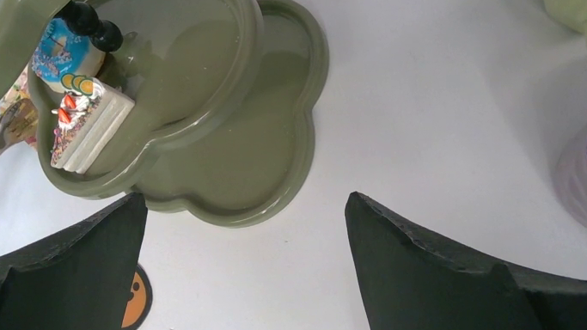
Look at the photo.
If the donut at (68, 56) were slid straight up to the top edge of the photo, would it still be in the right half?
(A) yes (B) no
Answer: B
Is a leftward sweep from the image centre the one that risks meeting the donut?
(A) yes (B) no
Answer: A
